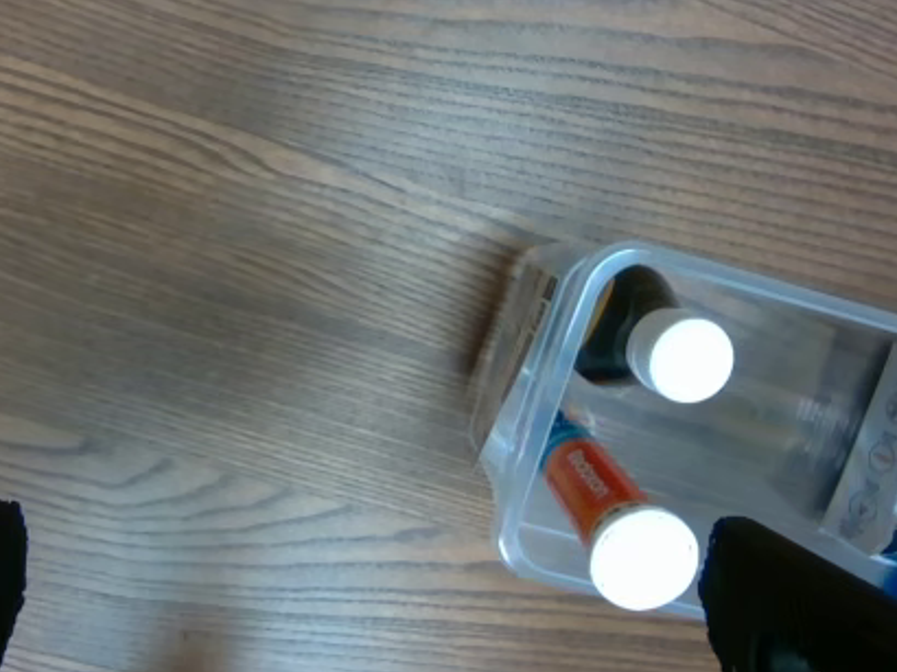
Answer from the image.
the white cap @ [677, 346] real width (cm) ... 3
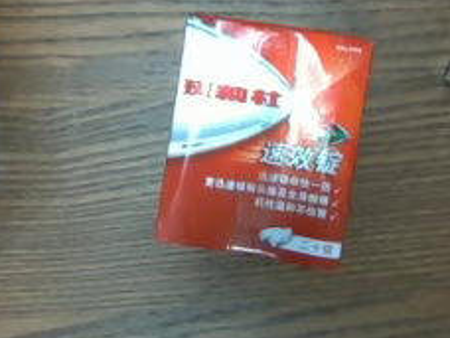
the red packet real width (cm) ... 7
